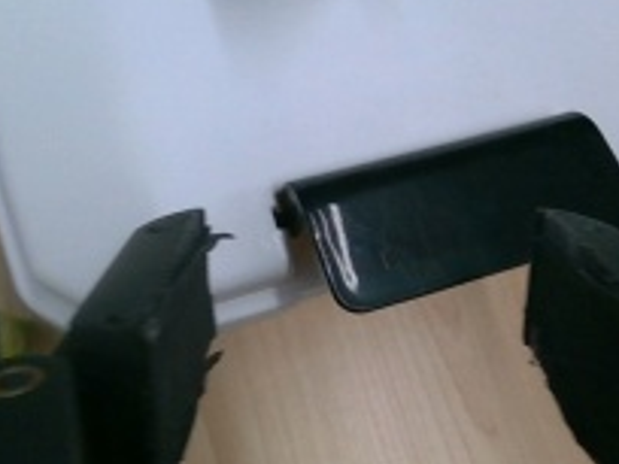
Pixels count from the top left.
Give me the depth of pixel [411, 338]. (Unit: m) About 0.281m.
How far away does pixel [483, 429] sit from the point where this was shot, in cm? It's 27.7cm away.
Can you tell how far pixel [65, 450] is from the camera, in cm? Estimated at 5.9cm.
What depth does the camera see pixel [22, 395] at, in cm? The camera is 6.5cm from pixel [22, 395].
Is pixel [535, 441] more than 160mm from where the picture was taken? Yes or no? yes
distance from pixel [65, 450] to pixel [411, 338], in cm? About 23.4cm, straight-line.
